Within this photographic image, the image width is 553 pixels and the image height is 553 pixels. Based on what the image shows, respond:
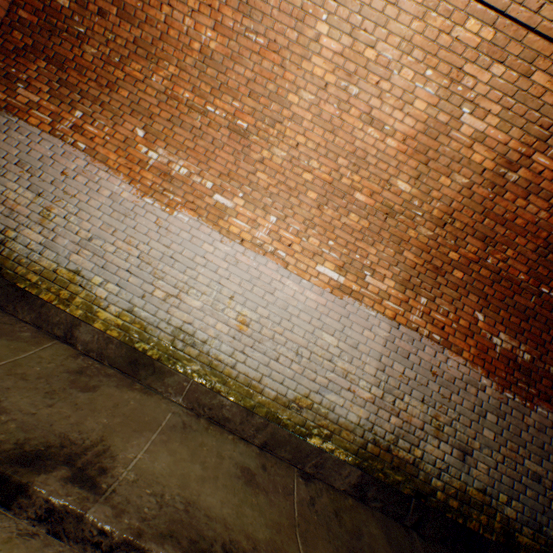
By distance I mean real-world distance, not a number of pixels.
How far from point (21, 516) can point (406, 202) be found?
4.23 metres

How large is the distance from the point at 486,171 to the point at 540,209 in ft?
2.75

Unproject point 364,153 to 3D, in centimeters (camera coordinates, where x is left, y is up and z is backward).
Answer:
(-113, 158, -355)

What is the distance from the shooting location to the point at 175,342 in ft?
9.62

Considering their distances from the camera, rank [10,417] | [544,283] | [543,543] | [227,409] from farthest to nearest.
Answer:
[544,283] > [543,543] > [227,409] > [10,417]

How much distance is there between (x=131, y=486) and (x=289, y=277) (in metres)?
2.35

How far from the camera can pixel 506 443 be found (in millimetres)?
3205

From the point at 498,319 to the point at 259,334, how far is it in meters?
3.13

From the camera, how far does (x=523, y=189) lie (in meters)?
3.38

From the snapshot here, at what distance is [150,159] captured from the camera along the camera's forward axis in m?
3.51

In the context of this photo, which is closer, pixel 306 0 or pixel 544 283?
pixel 306 0

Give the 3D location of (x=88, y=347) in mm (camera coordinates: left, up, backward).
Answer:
(1821, -691, -2680)

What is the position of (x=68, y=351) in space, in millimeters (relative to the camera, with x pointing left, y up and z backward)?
(1889, -679, -2514)

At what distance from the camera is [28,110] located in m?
3.44

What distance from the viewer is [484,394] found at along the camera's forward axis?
3336 millimetres

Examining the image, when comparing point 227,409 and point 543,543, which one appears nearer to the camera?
point 227,409

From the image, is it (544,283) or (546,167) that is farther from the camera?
(544,283)

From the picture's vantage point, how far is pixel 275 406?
114 inches

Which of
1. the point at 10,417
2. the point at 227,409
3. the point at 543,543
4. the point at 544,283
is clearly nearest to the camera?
the point at 10,417

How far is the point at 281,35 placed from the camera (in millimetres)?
3264

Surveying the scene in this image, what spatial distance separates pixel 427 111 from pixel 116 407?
441 cm

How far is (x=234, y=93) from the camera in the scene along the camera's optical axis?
141 inches

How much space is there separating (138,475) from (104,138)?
3703 mm
